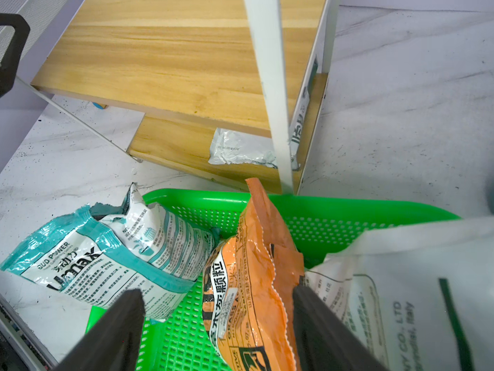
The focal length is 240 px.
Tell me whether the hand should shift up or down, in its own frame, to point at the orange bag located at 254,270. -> Down.
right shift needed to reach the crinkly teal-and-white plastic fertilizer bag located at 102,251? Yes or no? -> No.
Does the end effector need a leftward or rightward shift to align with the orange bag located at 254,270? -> Right.
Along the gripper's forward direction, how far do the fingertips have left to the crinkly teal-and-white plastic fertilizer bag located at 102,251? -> Approx. 8.6 centimetres.
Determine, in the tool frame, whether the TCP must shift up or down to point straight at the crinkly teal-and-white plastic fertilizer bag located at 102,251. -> Down.
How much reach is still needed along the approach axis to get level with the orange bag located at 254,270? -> Approx. 6.6 centimetres.
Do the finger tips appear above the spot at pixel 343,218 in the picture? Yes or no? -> No.
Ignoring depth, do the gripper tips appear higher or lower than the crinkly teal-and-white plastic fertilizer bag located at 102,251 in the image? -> Lower.
